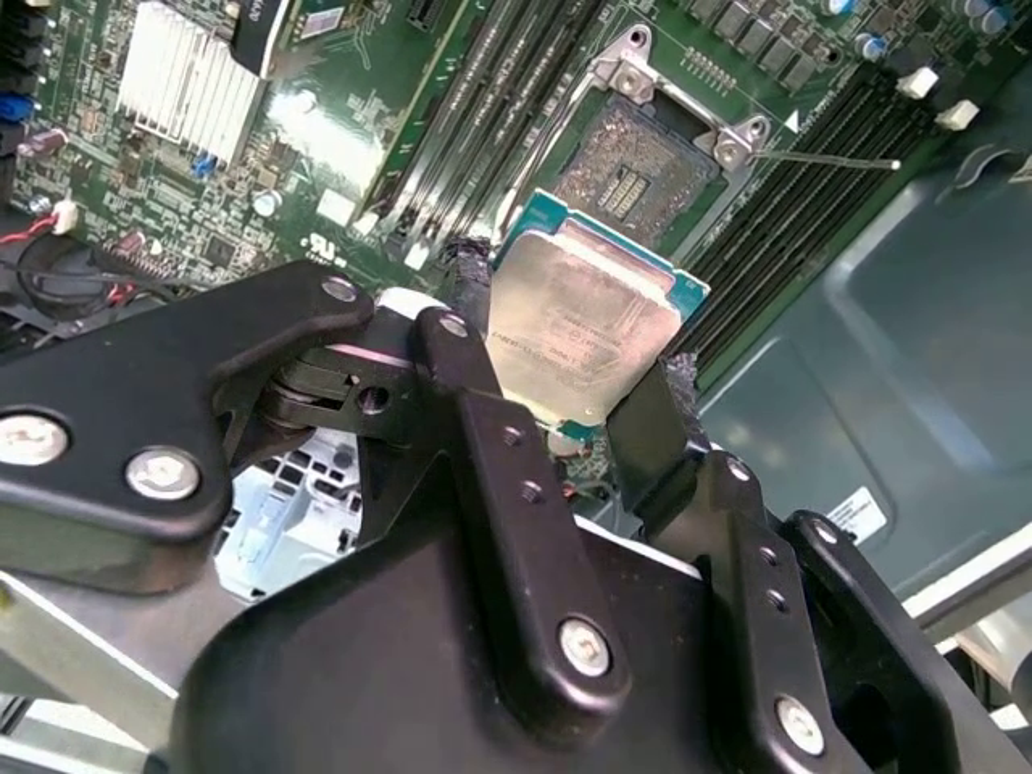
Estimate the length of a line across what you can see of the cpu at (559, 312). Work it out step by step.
Real span: about 4.2 cm
Edge pixels: (493, 271), (647, 367)
Span in pixels = sqrt((647 - 493)^2 + (367 - 271)^2) = 181 px
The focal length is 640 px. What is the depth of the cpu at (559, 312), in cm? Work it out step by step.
Depth = focal length * real span / span in pixels = 640 * 4.2 / 181 = 14.9 cm
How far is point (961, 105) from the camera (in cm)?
21.3
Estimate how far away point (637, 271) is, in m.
0.143
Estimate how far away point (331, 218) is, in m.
0.266
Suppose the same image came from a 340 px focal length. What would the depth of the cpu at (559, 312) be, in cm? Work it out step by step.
Depth = focal length * real span / span in pixels = 340 * 4.2 / 181 = 7.9 cm
